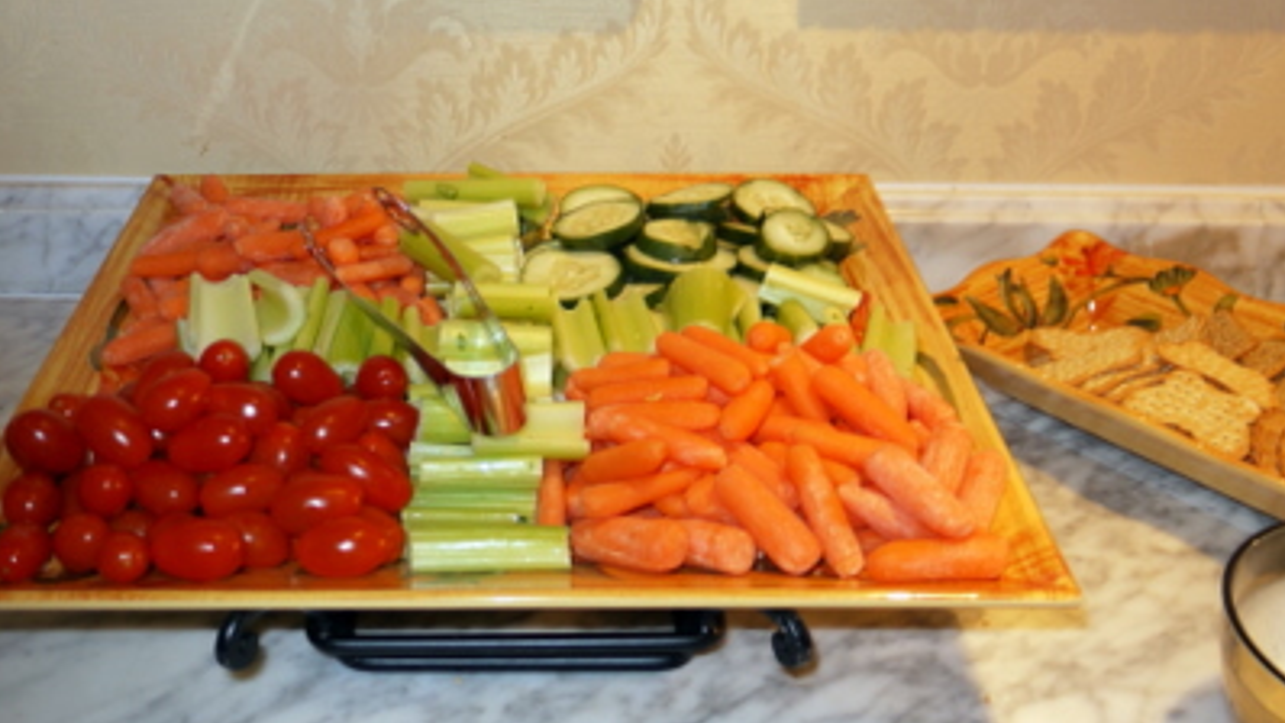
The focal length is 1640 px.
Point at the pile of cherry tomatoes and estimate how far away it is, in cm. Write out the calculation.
Position in the image: (211, 472)
Opposite edges: (1, 498), (408, 447)
Span in the image = sqrt((408 - 1)^2 + (498 - 447)^2) = 410 px
Actual span: about 15.0 cm
Depth = focal length * actual span / span in the image = 1640 * 15.0 / 410 = 60.0 cm
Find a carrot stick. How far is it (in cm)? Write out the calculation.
Position in the image: (937, 560)
Opposite edges: (863, 566), (1008, 553)
Span in the image = sqrt((1008 - 863)^2 + (566 - 553)^2) = 146 px
Actual span: about 5.0 cm
Depth = focal length * actual span / span in the image = 1640 * 5.0 / 146 = 56.2 cm
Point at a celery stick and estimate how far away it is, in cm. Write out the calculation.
Position in the image: (485, 550)
Opposite edges: (408, 547), (569, 550)
Span in the image = sqrt((569 - 408)^2 + (550 - 547)^2) = 161 px
Actual span: about 5.6 cm
Depth = focal length * actual span / span in the image = 1640 * 5.6 / 161 = 57.0 cm
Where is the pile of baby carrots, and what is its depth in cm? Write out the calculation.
Position in the image: (776, 463)
Opposite edges: (550, 463), (1002, 488)
Span in the image = sqrt((1002 - 550)^2 + (488 - 463)^2) = 453 px
Actual span: about 16.8 cm
Depth = focal length * actual span / span in the image = 1640 * 16.8 / 453 = 60.8 cm
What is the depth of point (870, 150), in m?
0.84
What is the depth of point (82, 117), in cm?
82.4
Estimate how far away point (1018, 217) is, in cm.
84.6
